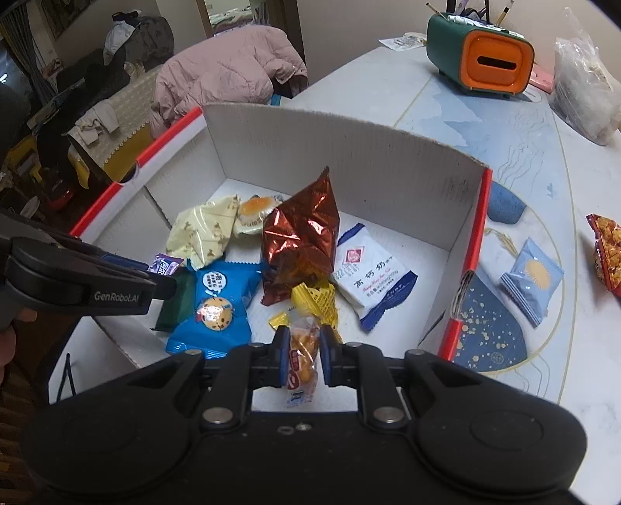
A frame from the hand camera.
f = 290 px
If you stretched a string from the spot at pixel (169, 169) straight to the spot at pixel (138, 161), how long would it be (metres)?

0.039 m

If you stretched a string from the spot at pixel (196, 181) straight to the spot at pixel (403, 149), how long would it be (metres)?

0.220 m

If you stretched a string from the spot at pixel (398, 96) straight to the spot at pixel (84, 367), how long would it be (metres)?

0.599 m

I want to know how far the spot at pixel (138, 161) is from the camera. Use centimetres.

22.0 cm

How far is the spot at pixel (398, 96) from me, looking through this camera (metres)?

0.420 m

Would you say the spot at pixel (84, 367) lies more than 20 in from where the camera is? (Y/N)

N

